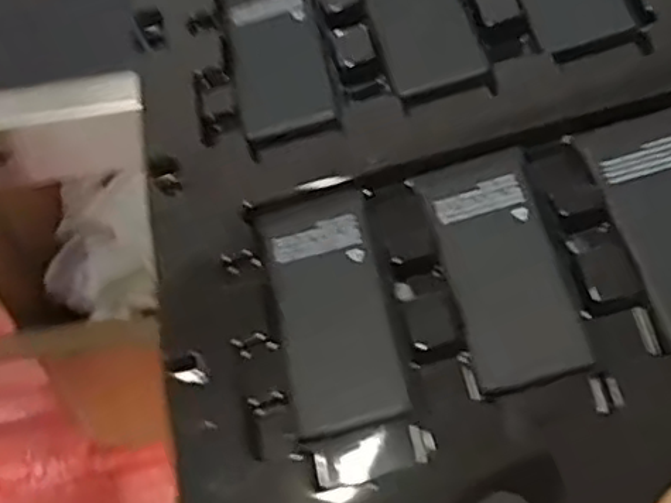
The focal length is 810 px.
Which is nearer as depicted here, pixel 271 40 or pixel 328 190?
pixel 328 190

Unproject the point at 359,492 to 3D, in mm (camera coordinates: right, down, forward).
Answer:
(7, 67, 229)

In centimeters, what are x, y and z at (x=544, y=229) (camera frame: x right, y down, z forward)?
(6.7, -0.7, 25.0)

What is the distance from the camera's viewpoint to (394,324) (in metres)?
0.25

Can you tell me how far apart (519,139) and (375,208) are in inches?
2.15

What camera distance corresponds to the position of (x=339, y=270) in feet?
0.85

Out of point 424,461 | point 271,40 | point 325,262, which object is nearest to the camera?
point 424,461

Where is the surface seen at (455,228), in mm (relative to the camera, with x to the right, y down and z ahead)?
(39, -8, 257)

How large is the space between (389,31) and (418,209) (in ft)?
0.25

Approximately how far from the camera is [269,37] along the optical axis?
0.31 metres

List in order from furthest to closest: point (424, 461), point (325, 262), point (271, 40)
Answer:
1. point (271, 40)
2. point (325, 262)
3. point (424, 461)

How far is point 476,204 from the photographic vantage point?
25.9cm

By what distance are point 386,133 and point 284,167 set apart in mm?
37

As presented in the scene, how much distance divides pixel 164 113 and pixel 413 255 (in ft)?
0.35

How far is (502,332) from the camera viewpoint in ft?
0.79

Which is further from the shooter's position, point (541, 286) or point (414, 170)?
point (414, 170)

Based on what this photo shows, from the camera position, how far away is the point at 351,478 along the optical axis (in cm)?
23.1

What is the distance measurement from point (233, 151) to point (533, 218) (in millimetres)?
106

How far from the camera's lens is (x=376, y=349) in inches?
9.69

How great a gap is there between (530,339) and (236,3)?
177 mm

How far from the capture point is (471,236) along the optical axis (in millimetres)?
255

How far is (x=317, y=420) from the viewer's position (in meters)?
0.24

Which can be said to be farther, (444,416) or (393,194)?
(393,194)
